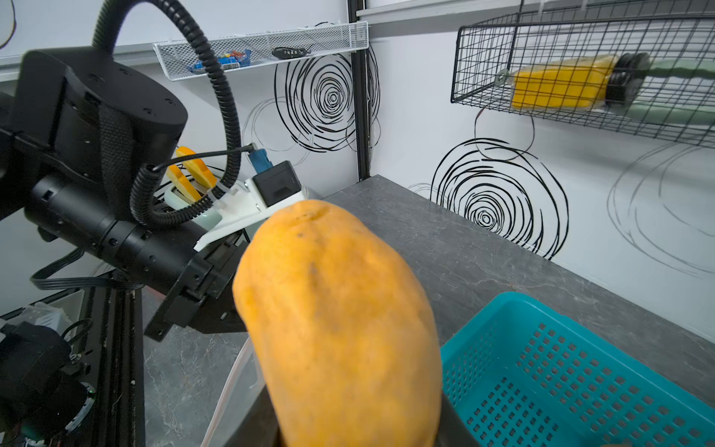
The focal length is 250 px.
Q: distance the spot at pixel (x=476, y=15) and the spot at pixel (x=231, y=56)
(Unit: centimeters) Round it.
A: Approximately 46cm.
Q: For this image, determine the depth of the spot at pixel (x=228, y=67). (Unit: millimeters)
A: Approximately 474mm.
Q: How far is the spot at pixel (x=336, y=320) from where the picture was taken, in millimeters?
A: Approximately 60mm.
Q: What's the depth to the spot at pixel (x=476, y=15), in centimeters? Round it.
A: Approximately 44cm.
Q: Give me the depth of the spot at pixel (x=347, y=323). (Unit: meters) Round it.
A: Approximately 0.06m.
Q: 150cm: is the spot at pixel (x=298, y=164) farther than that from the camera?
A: No.
